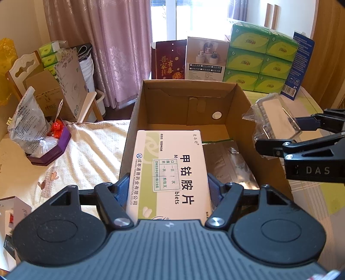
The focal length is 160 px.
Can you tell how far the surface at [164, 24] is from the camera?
Its depth is about 126.1 centimetres.

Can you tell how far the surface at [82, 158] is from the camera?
Its depth is about 65.9 centimetres.

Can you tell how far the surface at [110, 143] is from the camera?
Its depth is about 71.6 centimetres.

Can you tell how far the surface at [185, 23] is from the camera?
Its depth is about 125.1 centimetres.

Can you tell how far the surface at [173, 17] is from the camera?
Its depth is about 119.7 centimetres.

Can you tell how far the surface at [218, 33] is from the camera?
Its depth is about 44.5 centimetres.

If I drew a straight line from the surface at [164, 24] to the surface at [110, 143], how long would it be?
The distance is about 124.7 centimetres.

